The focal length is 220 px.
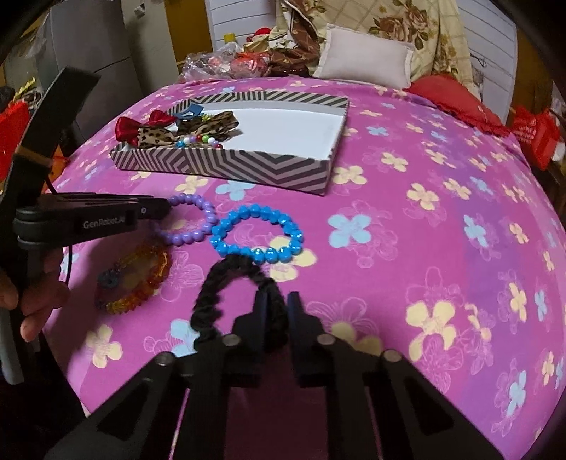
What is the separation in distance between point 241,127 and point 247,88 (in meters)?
0.334

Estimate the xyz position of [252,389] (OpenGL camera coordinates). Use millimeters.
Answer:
(-12, -82, -100)

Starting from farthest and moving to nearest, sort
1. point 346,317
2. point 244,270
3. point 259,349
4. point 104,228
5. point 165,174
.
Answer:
point 165,174, point 244,270, point 346,317, point 104,228, point 259,349

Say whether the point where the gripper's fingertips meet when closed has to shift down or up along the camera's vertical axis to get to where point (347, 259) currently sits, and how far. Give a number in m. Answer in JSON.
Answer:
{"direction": "up", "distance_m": 0.024}

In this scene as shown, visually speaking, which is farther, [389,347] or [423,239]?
[423,239]

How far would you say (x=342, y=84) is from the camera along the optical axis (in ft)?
1.542

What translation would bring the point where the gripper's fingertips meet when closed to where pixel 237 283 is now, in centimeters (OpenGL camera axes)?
(-2.5, 0.9, -1.3)

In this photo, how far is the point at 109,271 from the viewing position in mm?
152

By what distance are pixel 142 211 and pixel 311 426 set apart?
0.630ft

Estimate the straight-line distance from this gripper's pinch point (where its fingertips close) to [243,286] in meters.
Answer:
0.025

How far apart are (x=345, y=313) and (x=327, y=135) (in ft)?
0.774

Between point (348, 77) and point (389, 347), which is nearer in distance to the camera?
point (389, 347)

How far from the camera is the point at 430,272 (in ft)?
0.431

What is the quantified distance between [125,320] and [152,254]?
0.201ft

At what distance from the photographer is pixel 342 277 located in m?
0.139

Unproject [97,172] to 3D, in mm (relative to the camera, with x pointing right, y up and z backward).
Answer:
(-338, 134, -300)

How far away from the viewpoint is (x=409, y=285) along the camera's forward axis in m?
0.128

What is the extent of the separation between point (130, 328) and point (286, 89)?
569 millimetres

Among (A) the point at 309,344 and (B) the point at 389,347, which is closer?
(A) the point at 309,344

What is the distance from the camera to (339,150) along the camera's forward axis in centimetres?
24.0

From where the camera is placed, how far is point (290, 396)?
0.316 ft

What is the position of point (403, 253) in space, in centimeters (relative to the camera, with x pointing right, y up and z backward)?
(10.0, -0.9, -14.4)

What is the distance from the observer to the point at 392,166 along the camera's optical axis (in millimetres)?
215

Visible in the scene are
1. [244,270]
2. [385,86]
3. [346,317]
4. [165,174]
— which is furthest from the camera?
[385,86]

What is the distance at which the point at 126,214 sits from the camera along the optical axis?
112mm

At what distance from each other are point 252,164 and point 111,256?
163 millimetres

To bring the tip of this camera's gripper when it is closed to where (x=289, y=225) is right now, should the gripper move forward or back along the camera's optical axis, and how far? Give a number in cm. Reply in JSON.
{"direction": "forward", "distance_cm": 3.0}
